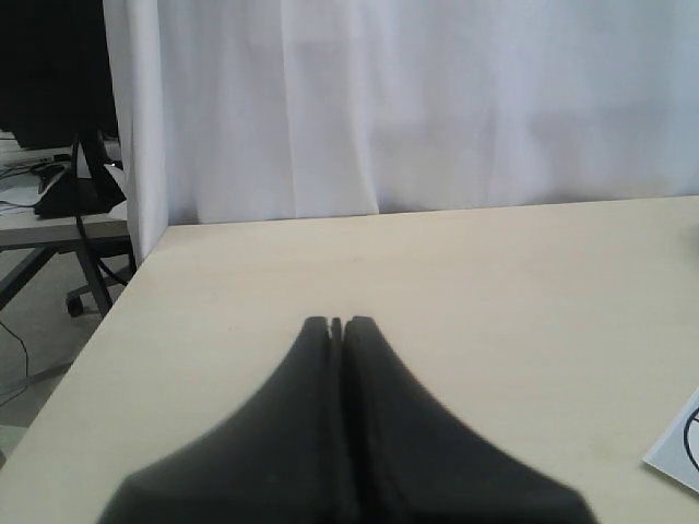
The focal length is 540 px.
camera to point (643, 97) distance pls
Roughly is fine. I'd say 63 centimeters.
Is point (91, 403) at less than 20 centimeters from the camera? no
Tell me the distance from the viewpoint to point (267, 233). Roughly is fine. Roughly 68 centimeters.
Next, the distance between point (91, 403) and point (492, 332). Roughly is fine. Around 33 centimeters.
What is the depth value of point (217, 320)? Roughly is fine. It's about 52 centimeters away.
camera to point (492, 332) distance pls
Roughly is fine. Roughly 46 centimeters from the viewpoint.
